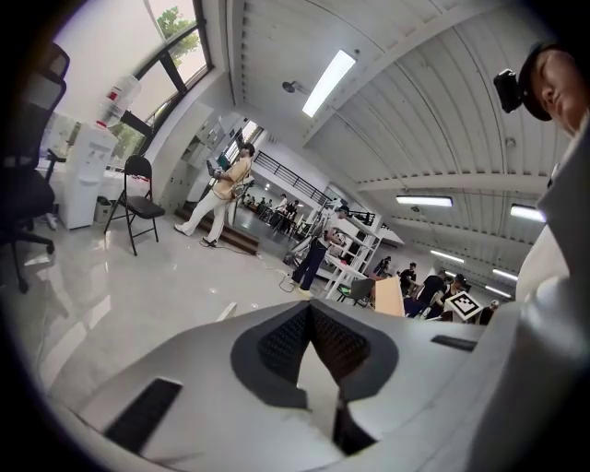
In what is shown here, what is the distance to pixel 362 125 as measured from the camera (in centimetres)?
176.5

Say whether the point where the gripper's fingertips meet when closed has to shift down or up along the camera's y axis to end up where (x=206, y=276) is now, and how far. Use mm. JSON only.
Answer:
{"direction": "down", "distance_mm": 402}

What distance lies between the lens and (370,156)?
2356 mm

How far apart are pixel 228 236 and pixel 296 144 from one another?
101.48 inches

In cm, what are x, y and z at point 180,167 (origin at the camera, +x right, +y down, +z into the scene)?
(-177.6, -94.2, 151.2)

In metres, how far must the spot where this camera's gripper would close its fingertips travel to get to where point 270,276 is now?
2.15

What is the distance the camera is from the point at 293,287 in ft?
7.00

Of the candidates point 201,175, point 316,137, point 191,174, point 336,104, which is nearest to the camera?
point 336,104

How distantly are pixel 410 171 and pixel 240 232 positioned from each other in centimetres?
350.6

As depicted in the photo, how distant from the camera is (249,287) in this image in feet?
4.92

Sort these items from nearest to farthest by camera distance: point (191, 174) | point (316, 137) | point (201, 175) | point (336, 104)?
point (336, 104), point (191, 174), point (201, 175), point (316, 137)

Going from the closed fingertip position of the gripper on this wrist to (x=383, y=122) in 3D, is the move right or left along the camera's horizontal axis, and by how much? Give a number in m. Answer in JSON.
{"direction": "right", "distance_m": 1.128}

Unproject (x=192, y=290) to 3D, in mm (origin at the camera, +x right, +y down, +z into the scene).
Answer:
(-933, 496, 937)

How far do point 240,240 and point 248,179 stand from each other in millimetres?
1229

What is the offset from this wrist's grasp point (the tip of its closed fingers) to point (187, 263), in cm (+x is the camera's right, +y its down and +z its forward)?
(-122.2, 27.5, 108.9)

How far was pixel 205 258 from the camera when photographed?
1.49 m

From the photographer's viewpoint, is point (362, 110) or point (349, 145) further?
point (349, 145)

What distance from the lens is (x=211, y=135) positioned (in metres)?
1.78

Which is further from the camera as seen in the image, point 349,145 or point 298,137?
point 298,137

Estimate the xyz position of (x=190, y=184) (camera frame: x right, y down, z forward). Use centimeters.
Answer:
(-203.4, -85.8, 203.5)

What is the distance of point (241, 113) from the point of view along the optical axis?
241.8 cm

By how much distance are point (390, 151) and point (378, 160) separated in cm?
40.7

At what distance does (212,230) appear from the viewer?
187.2cm

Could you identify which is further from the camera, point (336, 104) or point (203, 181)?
point (203, 181)

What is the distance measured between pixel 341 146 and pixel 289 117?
1.18 m

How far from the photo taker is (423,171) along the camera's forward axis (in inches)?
71.89

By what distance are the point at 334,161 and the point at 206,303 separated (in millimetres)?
3660
